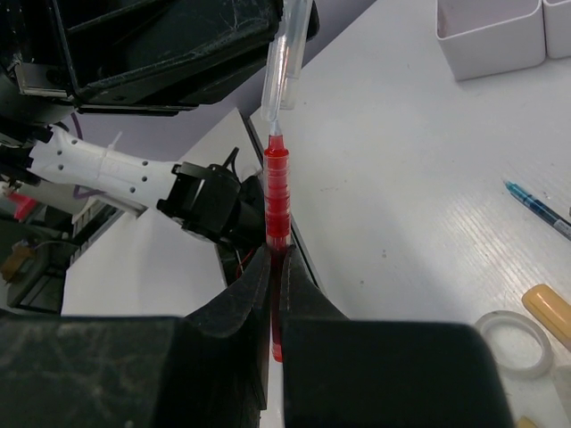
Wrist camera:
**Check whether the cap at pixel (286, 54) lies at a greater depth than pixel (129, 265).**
no

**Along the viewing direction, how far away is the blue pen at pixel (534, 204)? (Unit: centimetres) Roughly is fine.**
Estimated at 31cm.

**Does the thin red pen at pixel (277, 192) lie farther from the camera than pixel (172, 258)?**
no

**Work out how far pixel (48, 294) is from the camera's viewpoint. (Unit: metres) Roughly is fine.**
Pixel (48, 294) sits about 2.32m away.

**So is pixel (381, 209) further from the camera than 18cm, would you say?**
yes

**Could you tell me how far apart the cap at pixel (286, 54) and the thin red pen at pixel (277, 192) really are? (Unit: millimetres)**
They're about 47mm apart.

